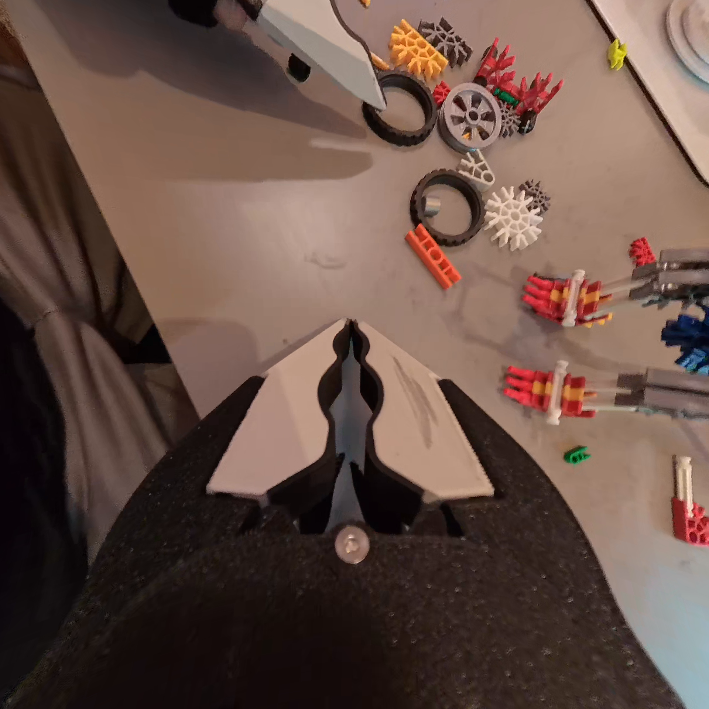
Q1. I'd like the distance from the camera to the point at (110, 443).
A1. 19 cm

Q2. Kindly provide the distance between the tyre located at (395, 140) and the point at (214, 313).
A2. 14 cm

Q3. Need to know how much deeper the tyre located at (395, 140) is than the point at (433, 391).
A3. 8 cm

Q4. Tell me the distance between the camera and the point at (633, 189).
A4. 21 cm

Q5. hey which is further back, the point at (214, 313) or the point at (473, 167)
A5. the point at (473, 167)

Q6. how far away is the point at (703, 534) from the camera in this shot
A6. 17 cm

